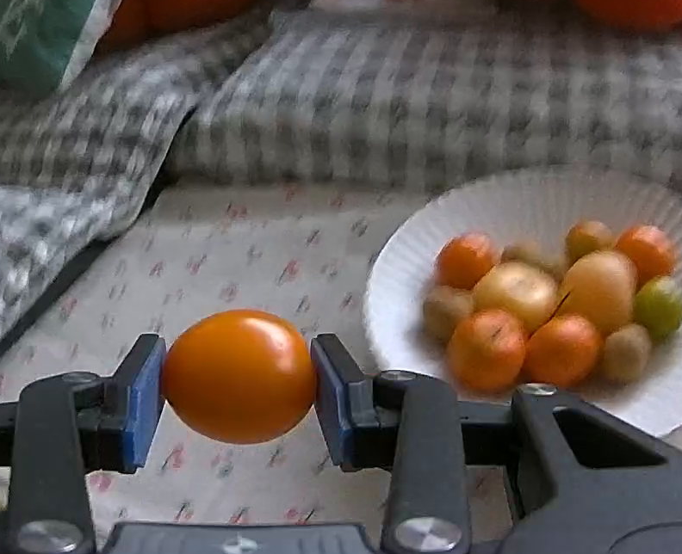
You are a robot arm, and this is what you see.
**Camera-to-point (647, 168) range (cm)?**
40.6 cm.

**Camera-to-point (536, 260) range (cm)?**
35.8 cm.

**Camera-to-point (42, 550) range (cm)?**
5.4 cm.

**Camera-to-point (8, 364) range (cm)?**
40.3 cm.

